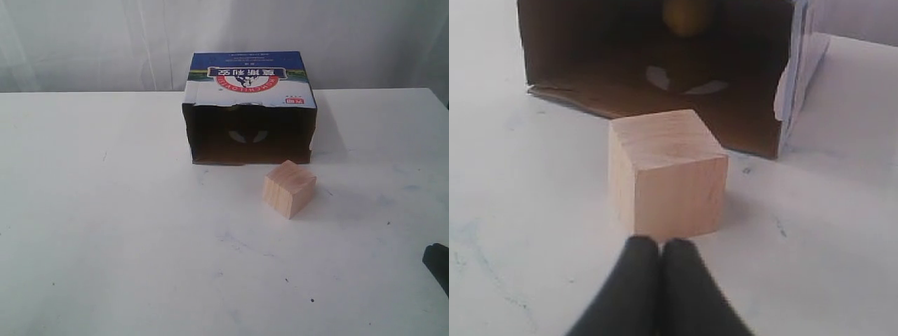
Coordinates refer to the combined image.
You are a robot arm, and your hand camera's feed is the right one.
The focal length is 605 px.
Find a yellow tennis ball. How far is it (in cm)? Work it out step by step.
Pixel: (686, 11)
Opposite edges: (662, 12), (711, 12)
Apparent size = 711 - 662 = 49 px
Physical size ~ 5.3 cm
Distance = focal length * physical size / apparent size = 605 * 5.3 / 49 = 65.4 cm
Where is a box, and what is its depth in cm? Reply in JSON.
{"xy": [637, 13], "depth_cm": 67.7}
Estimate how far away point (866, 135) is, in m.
0.51
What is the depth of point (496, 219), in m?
0.40
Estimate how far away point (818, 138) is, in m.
0.50
